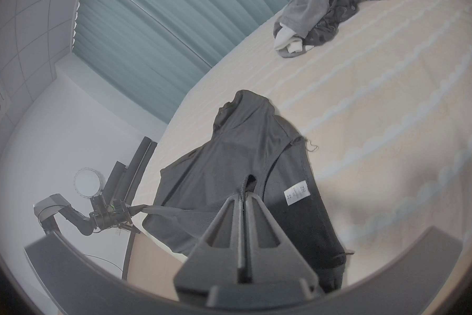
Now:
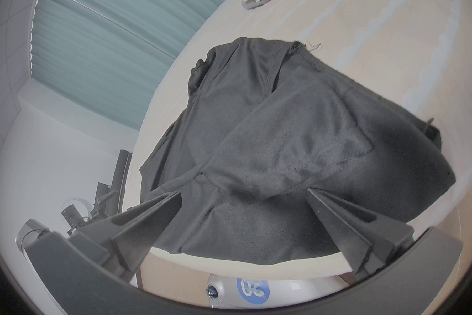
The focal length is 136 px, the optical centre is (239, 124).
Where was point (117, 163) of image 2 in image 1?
[139, 148]
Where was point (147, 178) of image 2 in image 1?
[165, 183]
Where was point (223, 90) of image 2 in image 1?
[238, 146]
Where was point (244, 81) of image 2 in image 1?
[254, 148]
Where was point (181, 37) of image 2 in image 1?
[219, 47]
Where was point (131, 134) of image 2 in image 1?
[158, 125]
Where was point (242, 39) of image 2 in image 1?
[264, 101]
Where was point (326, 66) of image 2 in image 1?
[310, 172]
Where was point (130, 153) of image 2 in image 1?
[153, 142]
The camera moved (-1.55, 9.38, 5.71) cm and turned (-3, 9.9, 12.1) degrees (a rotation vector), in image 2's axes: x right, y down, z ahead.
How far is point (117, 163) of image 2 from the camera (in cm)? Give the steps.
Same point in image 1: (139, 148)
Lens distortion: too large to triangulate
Estimated depth ≈ 170.8 cm
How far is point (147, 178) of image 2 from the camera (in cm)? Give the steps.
Same point in image 1: (165, 183)
Lens distortion: too large to triangulate
Estimated depth ≈ 35.8 cm
